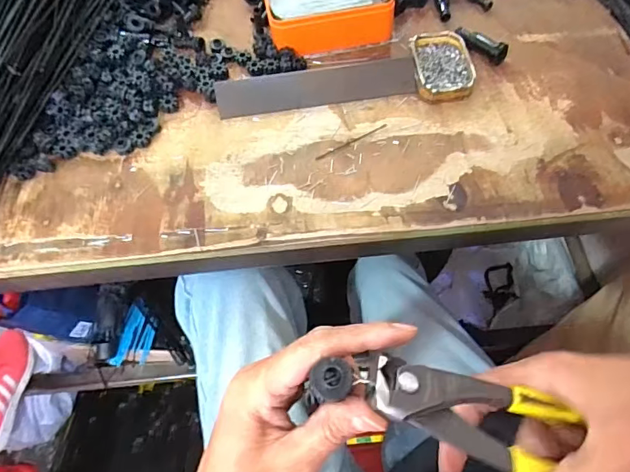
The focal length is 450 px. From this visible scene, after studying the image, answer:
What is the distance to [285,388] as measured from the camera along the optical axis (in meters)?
0.212

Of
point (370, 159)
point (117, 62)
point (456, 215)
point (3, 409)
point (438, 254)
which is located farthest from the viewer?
point (438, 254)

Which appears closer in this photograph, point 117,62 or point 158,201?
point 158,201

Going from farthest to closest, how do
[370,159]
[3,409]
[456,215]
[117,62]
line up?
[3,409] → [117,62] → [370,159] → [456,215]

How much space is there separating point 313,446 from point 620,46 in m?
0.562

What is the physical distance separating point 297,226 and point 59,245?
0.233 m

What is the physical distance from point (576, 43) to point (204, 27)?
45.2cm

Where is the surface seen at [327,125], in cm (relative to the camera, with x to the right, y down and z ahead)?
(1.5, -12.1, 48.7)

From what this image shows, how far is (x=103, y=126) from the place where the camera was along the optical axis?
49.4 cm

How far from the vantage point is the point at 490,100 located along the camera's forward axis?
1.590ft

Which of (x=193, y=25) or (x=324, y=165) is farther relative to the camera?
(x=193, y=25)

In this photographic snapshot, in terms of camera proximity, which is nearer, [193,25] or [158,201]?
[158,201]

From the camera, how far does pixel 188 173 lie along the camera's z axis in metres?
0.471

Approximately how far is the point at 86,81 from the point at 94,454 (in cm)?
82.0

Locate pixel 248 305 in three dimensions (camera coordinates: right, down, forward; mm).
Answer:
(-70, 73, 477)

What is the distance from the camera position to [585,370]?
0.211 meters

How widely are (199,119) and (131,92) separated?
0.080 metres

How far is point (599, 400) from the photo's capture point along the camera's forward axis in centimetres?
19.9

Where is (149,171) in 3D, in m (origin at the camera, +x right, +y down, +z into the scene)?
(-0.171, -0.066, 0.476)

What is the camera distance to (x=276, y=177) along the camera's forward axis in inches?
18.19

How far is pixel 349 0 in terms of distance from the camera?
50.2 cm

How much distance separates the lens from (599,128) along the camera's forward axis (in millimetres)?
456

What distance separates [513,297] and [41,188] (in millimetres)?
1098
